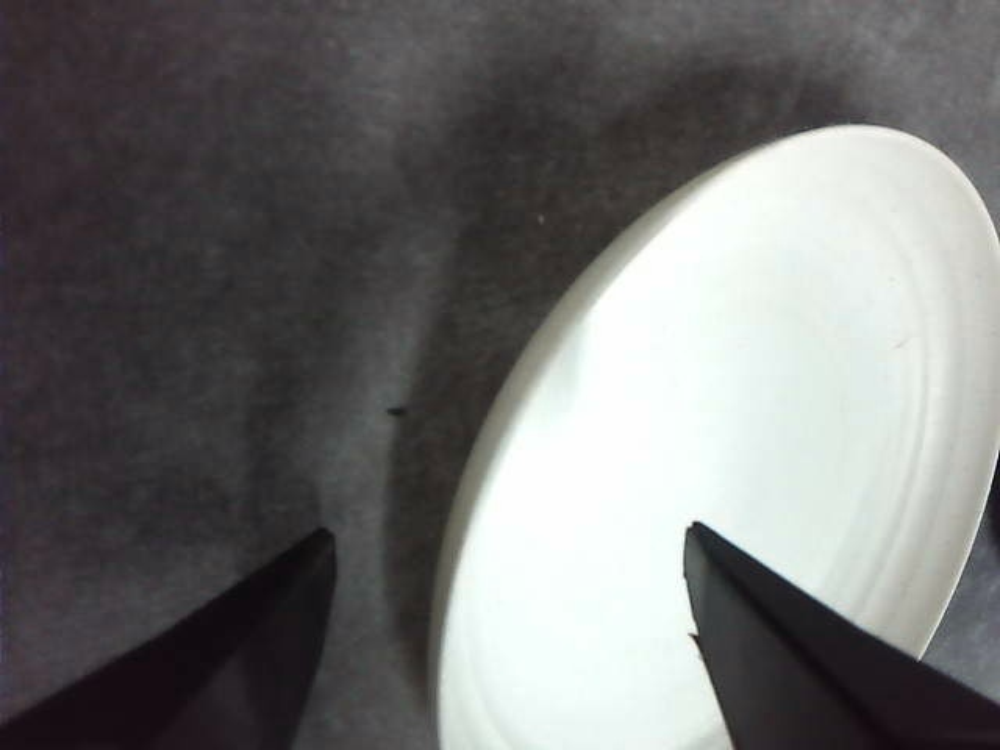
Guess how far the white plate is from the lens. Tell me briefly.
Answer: 20.1 centimeters, roughly.
